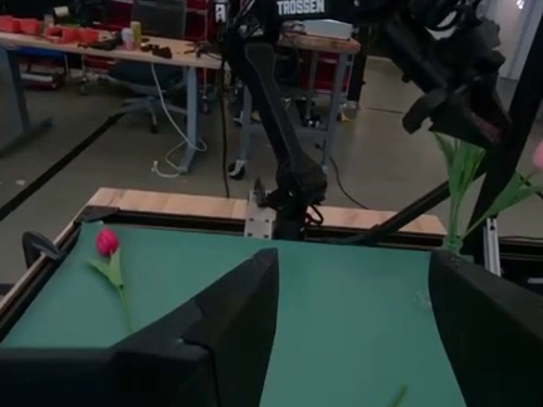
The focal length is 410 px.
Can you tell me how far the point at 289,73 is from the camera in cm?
338.7

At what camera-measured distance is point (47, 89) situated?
169.93 inches

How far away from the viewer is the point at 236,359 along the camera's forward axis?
0.071 meters

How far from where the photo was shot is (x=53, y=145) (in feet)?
10.525

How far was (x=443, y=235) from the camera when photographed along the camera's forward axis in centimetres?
82.0

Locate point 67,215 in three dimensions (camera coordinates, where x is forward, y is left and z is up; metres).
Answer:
(2.433, 1.136, -0.066)

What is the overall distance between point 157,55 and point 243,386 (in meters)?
2.892

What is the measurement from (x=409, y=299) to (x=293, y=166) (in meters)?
0.296

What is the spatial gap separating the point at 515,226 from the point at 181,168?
8.011ft

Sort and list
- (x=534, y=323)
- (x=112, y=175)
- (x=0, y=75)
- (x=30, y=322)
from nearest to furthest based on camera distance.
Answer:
(x=534, y=323) < (x=30, y=322) < (x=112, y=175) < (x=0, y=75)

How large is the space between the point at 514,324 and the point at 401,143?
13.362ft

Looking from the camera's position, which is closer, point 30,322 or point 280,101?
point 30,322

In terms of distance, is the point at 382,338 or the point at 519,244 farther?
the point at 519,244

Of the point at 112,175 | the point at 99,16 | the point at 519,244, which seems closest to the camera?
the point at 519,244

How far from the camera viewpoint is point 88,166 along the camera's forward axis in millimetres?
2957

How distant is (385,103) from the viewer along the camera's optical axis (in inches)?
195.56

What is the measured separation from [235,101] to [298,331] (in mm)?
3527

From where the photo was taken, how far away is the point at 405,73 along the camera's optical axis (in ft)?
1.646

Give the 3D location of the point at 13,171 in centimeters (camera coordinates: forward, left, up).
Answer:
(281.5, 164.3, 20.7)

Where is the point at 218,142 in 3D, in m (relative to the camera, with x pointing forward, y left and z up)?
(3.541, 0.442, 0.519)

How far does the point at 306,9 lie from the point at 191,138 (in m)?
2.724

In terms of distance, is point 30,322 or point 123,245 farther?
point 123,245

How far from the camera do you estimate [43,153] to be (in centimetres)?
307.0
